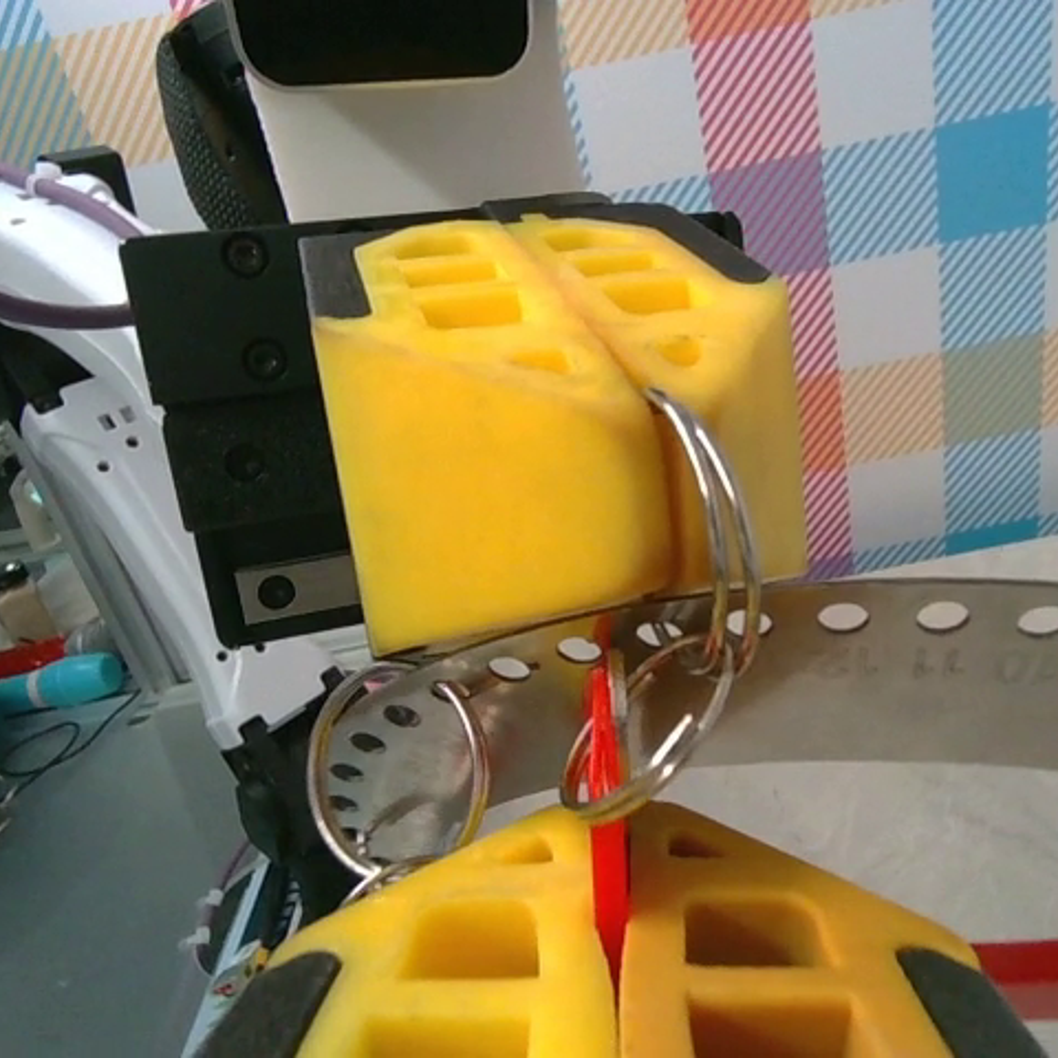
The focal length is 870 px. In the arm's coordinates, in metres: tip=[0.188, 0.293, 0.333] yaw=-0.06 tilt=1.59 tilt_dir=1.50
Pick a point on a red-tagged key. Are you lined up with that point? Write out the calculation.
Red-tagged key: pixel (613, 931)
Where the gripper would land if lowered straight down: (614, 858)
Offset right in the picture ≈ 0.002 m
Offset up in the picture ≈ -0.022 m
Picture right, in the arm's axes = (cos(yaw), sin(yaw)) = (cos(-0.06), sin(-0.06)) = (0.998, -0.060)
Picture up, in the arm's axes = (-sin(yaw), cos(yaw)) = (0.060, 0.998)
Move = offset right × picture right + offset up × picture up = 0.002 × (0.998, -0.060) + (-0.022) × (0.060, 0.998) = (0.001, -0.022) m
Goal = tip + move = (0.188, 0.293) + (0.001, -0.022) = (0.189, 0.271) m
Length of the move = √(0.001² + (-0.022)²) = 0.022 m
Lined up (within 0.02 m)? 0.022 ≥ 0.02, so no
